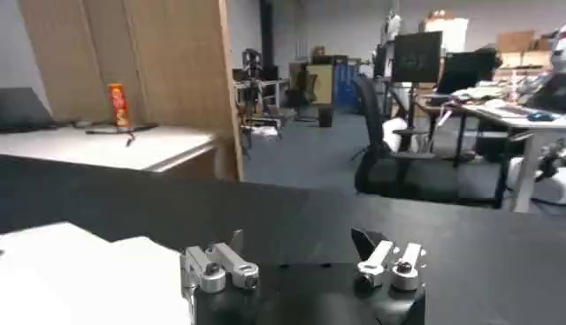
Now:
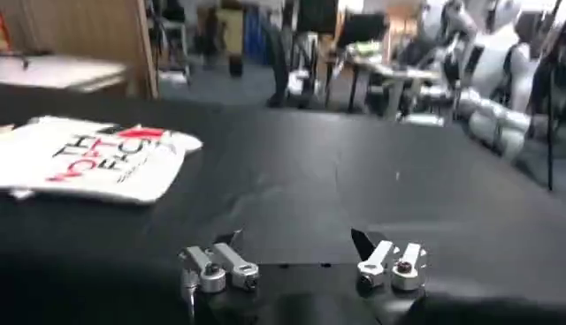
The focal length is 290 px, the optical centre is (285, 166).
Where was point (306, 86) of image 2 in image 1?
[404, 143]
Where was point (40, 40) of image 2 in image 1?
[151, 112]
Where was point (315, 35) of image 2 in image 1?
[413, 83]
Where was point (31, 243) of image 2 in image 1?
out of view
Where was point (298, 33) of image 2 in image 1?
[392, 83]
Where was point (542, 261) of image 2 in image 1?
out of view
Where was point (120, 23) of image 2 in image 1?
[215, 92]
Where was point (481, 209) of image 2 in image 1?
out of view
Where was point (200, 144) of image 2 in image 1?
hidden
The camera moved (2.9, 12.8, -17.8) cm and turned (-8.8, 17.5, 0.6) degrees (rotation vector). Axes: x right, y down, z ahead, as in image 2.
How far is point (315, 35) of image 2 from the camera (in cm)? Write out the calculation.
In image 1: (413, 83)
Lens distortion: small
With the camera's turn undone = (413, 83) rotated by (8.8, -17.5, -0.6) degrees = (320, 40)
Shift in x = 320 − 315 = 5 px, too small to triangulate
Depth by eye ≈ 241.3 cm
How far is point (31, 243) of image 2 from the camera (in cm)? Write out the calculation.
In image 1: out of view, so can't triangulate
Depth by eye ≈ 28.5 cm
